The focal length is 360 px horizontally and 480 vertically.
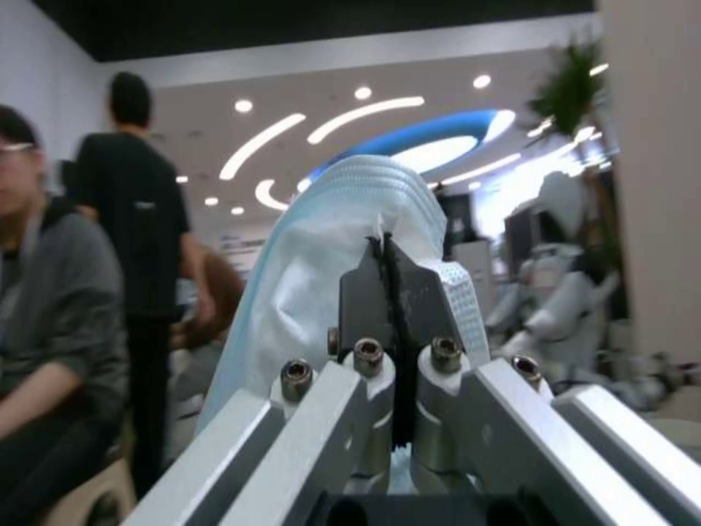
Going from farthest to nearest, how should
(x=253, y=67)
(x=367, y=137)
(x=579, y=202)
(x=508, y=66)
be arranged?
(x=367, y=137) → (x=508, y=66) → (x=253, y=67) → (x=579, y=202)

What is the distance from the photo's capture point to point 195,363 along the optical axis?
6.493ft

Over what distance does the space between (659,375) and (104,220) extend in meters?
2.031

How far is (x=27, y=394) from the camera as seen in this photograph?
85.2 cm

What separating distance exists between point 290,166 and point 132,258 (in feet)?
13.032

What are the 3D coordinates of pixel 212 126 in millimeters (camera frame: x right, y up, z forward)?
(-1656, 1242, 4214)

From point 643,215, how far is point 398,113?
3.371 meters

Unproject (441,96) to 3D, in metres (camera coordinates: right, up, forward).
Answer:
(1.122, 1.583, 4.446)

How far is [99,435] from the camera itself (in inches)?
36.81

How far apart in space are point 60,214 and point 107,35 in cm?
316.6

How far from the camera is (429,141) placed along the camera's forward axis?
497.0cm

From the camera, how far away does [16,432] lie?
0.804 m

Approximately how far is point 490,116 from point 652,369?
421.1 cm

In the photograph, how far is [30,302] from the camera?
92.8 centimetres

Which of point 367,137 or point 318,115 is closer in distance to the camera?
point 318,115

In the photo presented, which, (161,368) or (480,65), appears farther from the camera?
(480,65)

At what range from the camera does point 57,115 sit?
2.998 metres

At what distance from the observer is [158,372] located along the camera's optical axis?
4.898 feet

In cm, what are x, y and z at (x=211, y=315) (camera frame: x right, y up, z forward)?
(-80.7, -22.0, 203.7)

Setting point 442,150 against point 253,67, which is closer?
point 253,67

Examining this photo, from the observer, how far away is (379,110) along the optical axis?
177.00 inches

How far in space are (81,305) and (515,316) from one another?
1.610 meters

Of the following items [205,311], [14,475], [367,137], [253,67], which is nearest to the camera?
[14,475]
